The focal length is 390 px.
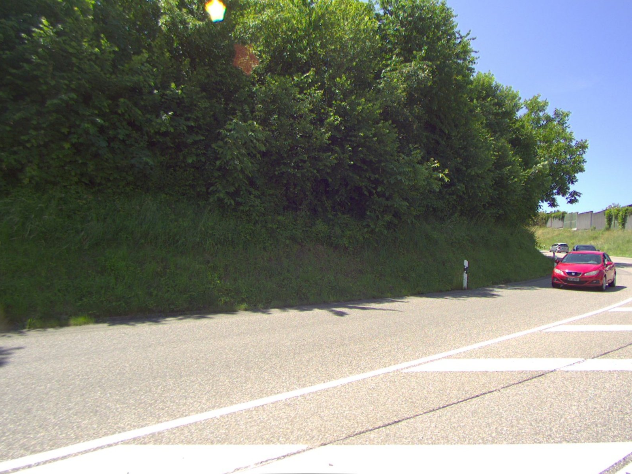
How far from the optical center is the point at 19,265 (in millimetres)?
7543

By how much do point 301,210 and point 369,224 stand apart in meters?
2.77

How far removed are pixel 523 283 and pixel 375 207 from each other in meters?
6.77

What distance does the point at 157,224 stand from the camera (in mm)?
9565

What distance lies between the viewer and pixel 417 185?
51.0 feet

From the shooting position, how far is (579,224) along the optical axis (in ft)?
255

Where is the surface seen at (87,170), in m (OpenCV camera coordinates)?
(-5.91, -1.66, 9.99)

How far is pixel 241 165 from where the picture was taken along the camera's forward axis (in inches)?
428

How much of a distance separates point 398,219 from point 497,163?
1082 cm

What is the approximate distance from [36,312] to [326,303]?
18.8ft

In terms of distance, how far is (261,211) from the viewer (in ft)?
40.7

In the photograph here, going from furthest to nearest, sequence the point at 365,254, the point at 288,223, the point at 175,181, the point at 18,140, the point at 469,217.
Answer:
the point at 469,217
the point at 365,254
the point at 288,223
the point at 175,181
the point at 18,140

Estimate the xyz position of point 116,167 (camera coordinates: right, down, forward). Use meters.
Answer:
(-5.45, -1.82, 10.57)

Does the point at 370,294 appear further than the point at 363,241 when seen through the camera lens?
No

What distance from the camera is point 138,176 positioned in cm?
1104

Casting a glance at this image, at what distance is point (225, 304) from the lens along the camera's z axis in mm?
8505

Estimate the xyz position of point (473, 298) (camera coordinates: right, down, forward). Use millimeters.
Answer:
(4387, 1648, 10859)

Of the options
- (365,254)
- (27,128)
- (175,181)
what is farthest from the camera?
(365,254)

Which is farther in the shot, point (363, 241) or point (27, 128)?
point (363, 241)

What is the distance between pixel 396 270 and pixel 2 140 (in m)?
11.6

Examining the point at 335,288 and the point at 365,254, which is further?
the point at 365,254

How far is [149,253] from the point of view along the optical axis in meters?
9.16

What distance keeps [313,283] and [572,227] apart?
83.9 metres
